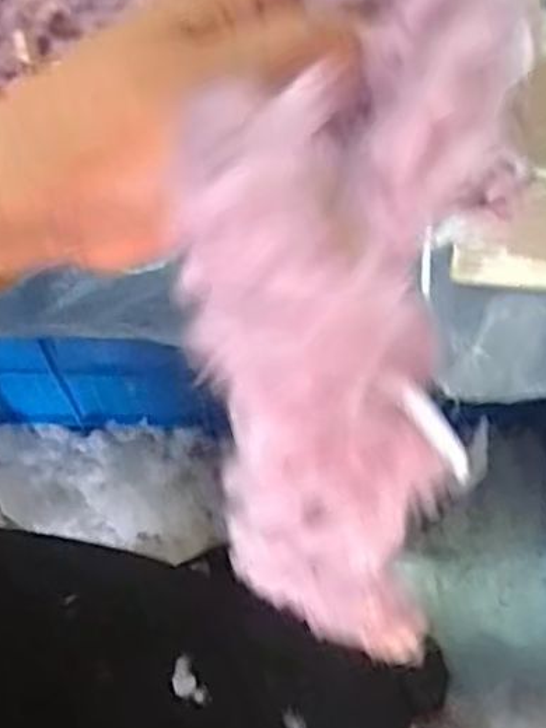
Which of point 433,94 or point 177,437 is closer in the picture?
point 433,94

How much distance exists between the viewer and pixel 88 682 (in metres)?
0.421

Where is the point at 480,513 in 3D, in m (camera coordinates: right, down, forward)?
(0.211, 0.154, 0.904)

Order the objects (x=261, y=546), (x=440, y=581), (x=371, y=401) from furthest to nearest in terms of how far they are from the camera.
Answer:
(x=440, y=581), (x=261, y=546), (x=371, y=401)

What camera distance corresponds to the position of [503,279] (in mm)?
550

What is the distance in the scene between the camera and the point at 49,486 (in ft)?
2.989

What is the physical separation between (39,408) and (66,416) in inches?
1.23

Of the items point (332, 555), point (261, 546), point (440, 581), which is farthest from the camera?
point (440, 581)

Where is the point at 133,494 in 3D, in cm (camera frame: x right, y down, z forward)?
(-15.1, 14.2, 92.6)

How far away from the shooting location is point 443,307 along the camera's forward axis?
551mm

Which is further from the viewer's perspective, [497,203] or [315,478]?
[497,203]

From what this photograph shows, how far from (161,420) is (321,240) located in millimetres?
740

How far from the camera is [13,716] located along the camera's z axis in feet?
1.325

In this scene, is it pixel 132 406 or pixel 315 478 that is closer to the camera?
pixel 315 478

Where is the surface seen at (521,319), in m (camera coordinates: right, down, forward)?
(0.153, -0.027, 0.557)

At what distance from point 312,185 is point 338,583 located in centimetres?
11.9

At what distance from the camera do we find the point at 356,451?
218mm

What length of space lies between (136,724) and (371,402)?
0.947 ft

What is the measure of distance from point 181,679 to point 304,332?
25.1 centimetres

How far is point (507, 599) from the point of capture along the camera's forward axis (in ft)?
2.743

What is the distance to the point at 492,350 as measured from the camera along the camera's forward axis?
1.841 feet

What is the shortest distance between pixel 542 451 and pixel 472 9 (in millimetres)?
752

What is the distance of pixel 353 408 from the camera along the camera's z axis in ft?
0.692
